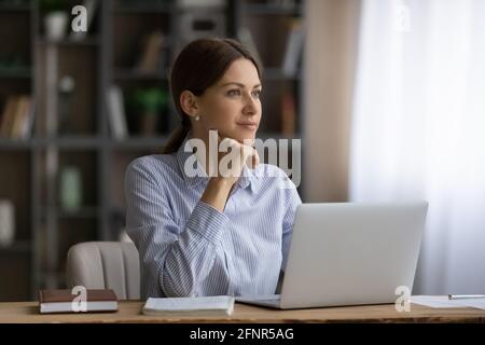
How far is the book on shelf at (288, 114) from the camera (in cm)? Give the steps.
Opposite edges: (288, 91), (288, 137)
True span ≈ 24.6 cm
Span in pixels = 137 - 91 = 46 px
Focal length ≈ 1850 px
Depth = focal length × true span / span in pixels = 1850 × 24.6 / 46 = 989.3 cm
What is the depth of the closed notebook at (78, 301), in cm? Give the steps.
Opposite edges: (38, 301), (117, 299)
True span ≈ 16.7 cm
Span in pixels = √((117 - 38)² + (301 - 299)²) = 79 px
Depth = focal length × true span / span in pixels = 1850 × 16.7 / 79 = 391.1 cm
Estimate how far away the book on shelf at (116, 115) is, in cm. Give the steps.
Opposite edges: (112, 85), (120, 140)
True span ≈ 29.2 cm
Span in pixels = √((120 - 112)² + (140 - 85)²) = 56 px
Depth = focal length × true span / span in pixels = 1850 × 29.2 / 56 = 964.6 cm
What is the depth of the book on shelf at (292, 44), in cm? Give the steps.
Opposite edges: (299, 18), (287, 77)
True span ≈ 32.5 cm
Span in pixels = √((299 - 287)² + (77 - 18)²) = 60 px
Depth = focal length × true span / span in pixels = 1850 × 32.5 / 60 = 1002.1 cm
